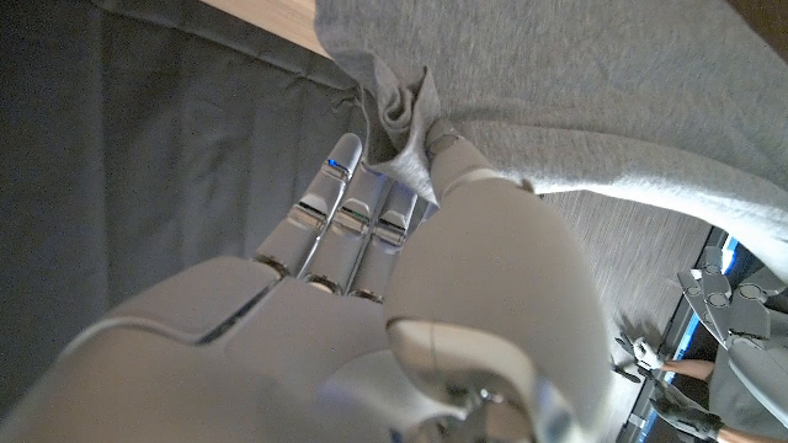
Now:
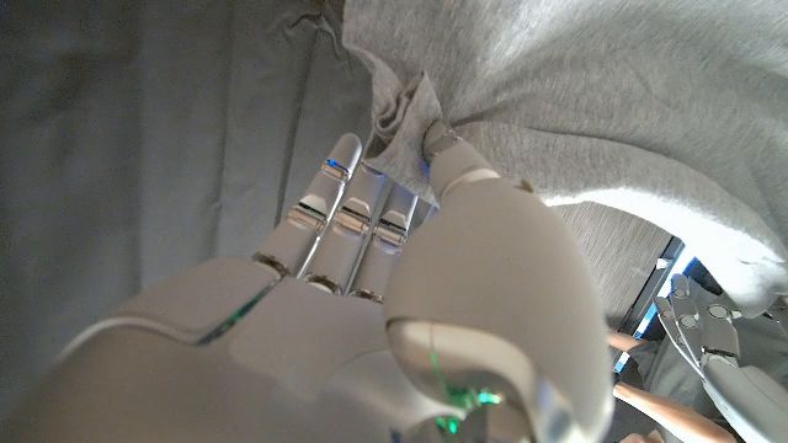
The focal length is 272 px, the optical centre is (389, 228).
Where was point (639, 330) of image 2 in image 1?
[683, 345]
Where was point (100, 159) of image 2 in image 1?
[226, 196]
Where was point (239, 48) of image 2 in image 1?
[302, 123]
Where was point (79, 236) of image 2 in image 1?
[211, 243]
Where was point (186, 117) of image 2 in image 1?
[271, 168]
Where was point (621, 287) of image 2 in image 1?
[656, 300]
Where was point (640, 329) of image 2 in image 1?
[684, 344]
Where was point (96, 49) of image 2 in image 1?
[229, 135]
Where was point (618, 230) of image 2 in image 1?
[646, 243]
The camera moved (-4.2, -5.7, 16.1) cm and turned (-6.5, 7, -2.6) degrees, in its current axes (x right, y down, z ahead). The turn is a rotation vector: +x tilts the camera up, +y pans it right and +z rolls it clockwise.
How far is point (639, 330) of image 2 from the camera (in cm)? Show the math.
Match in image 1: (683, 345)
Lens distortion: small, but non-square pixels can throw off triangulation
Estimated depth ~ 141.9 cm
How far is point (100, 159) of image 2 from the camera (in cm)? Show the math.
Match in image 1: (226, 196)
Lens distortion: small
Without the rotation = (226, 196) rotated by (6.5, -7, 2.6) degrees = (175, 151)
Parallax in x = 175 - 100 = 75 px
Pixels from centre = 175 - 389 = -214 px
Depth = (focal length * move right - pixels from centre * move ahead) / parallax = (272 * (-4.2) - (-214) * 16.1) / 75 = (-1142.4 - (-3445.4)) / 75 = 2303 / 75 = 30.7 cm
